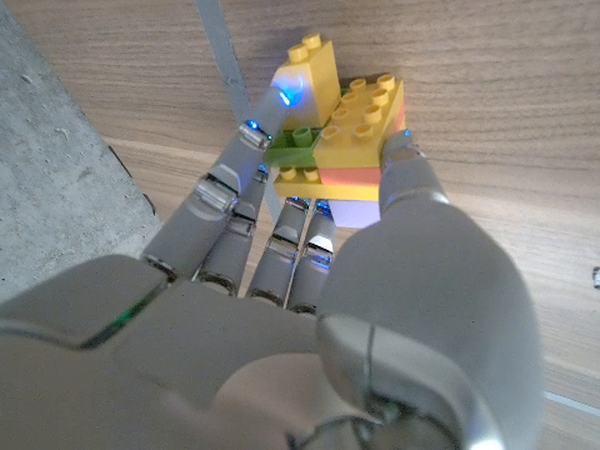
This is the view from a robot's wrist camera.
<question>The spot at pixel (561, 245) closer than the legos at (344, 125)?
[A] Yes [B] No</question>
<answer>B</answer>
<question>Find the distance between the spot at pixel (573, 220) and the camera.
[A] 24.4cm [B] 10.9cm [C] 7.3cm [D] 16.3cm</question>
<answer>D</answer>
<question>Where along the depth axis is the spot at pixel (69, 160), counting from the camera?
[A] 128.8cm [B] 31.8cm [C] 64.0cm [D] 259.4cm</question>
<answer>B</answer>
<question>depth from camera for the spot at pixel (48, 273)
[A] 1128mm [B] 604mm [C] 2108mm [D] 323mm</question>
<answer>D</answer>
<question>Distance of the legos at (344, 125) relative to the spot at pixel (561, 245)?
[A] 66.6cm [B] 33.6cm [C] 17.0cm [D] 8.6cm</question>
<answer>C</answer>
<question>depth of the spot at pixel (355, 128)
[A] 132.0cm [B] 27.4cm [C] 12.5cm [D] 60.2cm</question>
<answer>C</answer>
